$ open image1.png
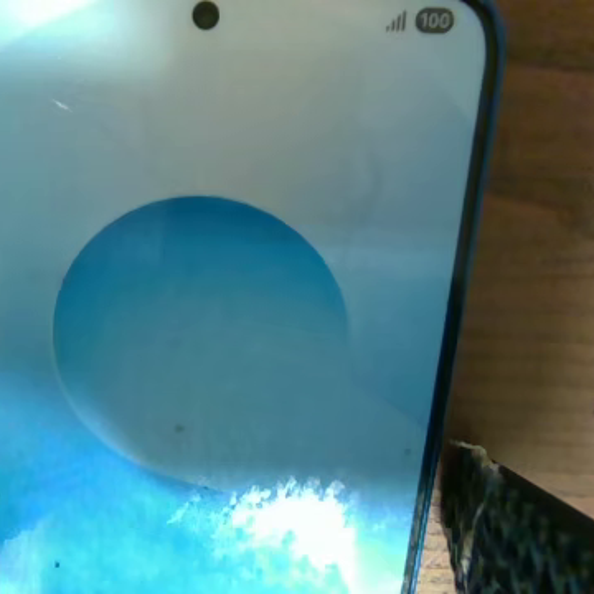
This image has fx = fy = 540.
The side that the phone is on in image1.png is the left.
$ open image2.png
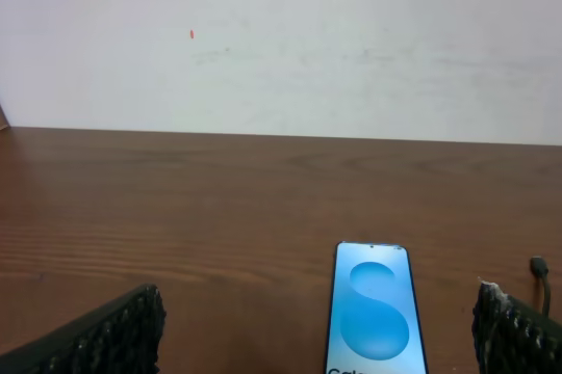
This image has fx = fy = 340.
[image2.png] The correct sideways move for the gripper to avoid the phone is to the left.
